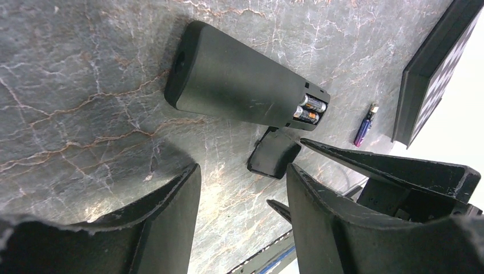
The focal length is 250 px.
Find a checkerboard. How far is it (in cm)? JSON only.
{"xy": [434, 63], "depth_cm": 36.2}
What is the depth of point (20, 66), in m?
0.07
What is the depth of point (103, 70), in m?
0.09
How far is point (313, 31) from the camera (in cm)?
16.6
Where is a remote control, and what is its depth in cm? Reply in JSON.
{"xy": [234, 85], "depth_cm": 12.0}
